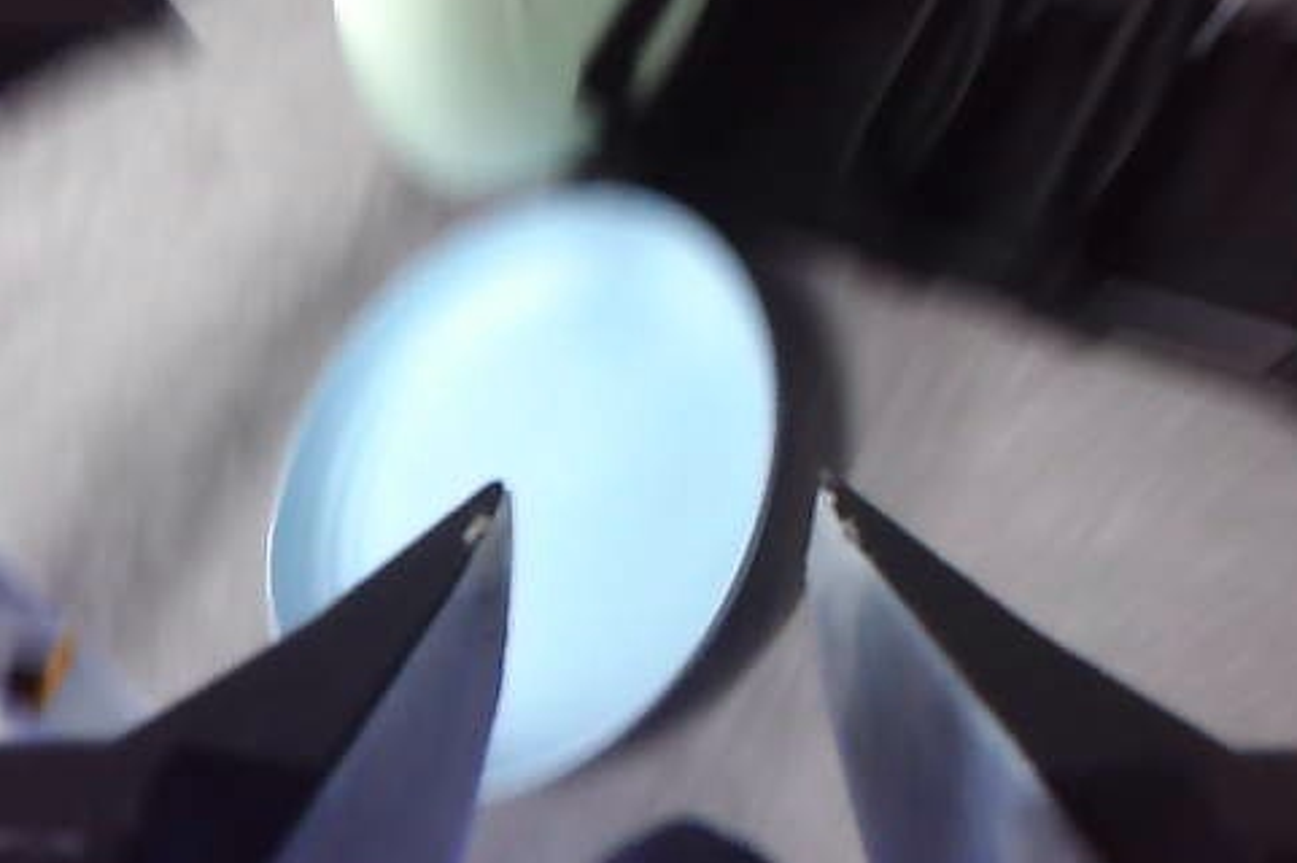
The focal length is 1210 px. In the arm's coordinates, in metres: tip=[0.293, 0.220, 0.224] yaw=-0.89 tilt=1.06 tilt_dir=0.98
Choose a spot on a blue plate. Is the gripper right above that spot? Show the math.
Blue plate: at (537, 419)
Going straight down, the gripper lands at: (1072, 851)
Error right in the image ≈ -0.158 m
Error up in the image ≈ 0.153 m
Image right, in the arm's axes = (cos(yaw), sin(yaw)) = (cos(-0.89), sin(-0.89)) = (0.629, -0.777)
Image up, in the arm's axes = (-sin(yaw), cos(yaw)) = (0.777, 0.629)
Move = error right × image right + error up × image up = -0.158 × (0.629, -0.777) + 0.153 × (0.777, 0.629) = (0.019, 0.219) m
Target = tip + move = (0.293, 0.220) + (0.019, 0.219) = (0.312, 0.439) m
Distance to move = √(0.019² + 0.219²) = 0.220 m
Lined up (within 0.02 m)? 0.220 ≥ 0.02, so no
